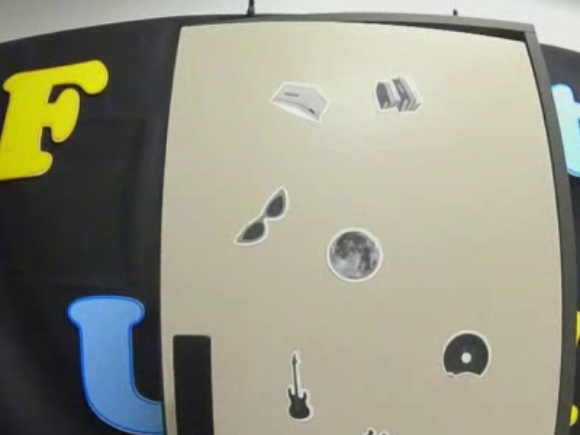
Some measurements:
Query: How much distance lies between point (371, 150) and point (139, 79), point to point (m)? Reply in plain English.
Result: The vector from point (371, 150) to point (139, 79) has a length of 0.747 metres.
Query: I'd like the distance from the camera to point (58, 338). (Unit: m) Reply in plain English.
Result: Seen from the camera, point (58, 338) lies at a depth of 0.816 metres.
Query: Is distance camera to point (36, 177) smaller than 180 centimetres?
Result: Yep.
